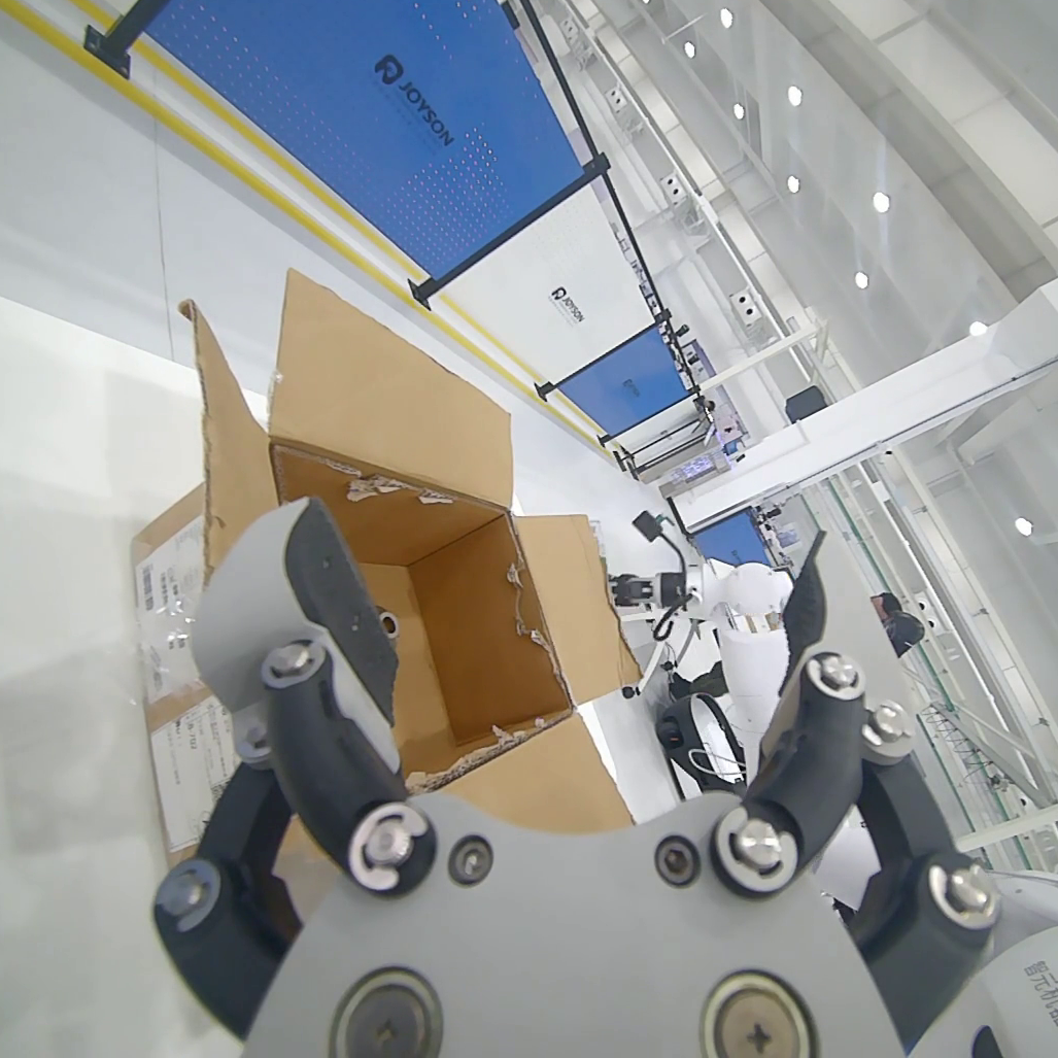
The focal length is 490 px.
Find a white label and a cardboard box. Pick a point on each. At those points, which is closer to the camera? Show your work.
White label: at (168, 580), depth ≈ 32.6 cm
Cardboard box: at (511, 637), depth ≈ 54.3 cm
Comparison: 32.6 < 54.3
Answer: white label
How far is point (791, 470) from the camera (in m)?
6.168
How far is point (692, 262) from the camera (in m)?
6.951
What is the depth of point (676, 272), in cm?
699.9
